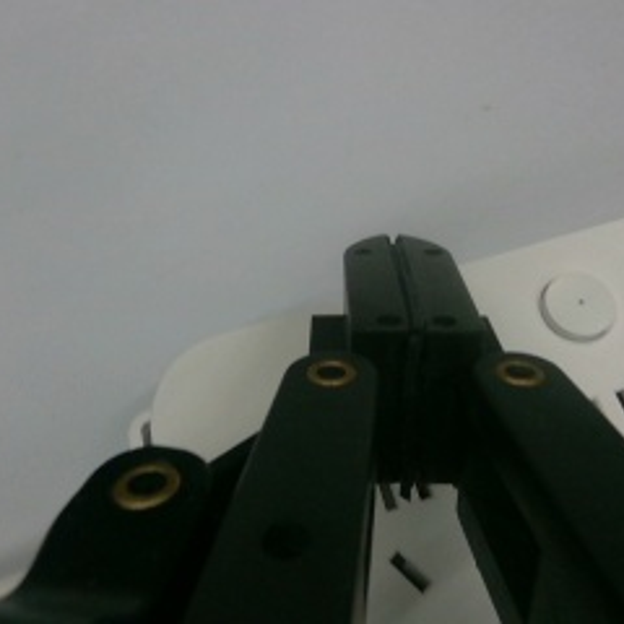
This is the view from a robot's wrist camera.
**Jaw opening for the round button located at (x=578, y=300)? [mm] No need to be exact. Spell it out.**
fifteen millimetres

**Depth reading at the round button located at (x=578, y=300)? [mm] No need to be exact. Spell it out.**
one hundred seventeen millimetres

